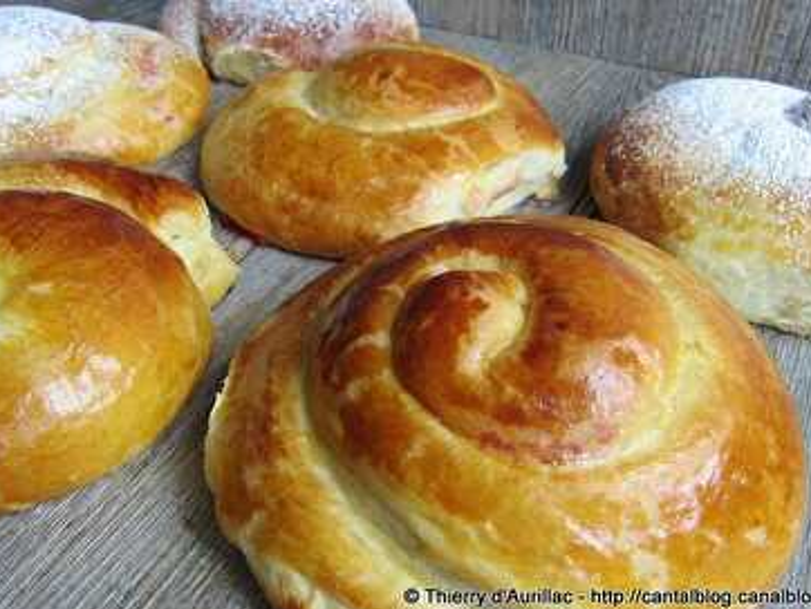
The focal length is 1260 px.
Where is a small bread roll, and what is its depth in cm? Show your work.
Location: (379, 148)
Edges: (204, 171), (554, 130)
Size in pixels = sqrt((554 - 204)^2 + (171 - 130)^2) = 352 px
Physical size ≈ 10.5 cm
Distance = focal length * physical size / size in pixels = 1260 * 10.5 / 352 = 37.6 cm
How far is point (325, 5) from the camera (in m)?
0.449
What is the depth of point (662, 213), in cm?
36.6
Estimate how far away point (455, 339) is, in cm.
26.4
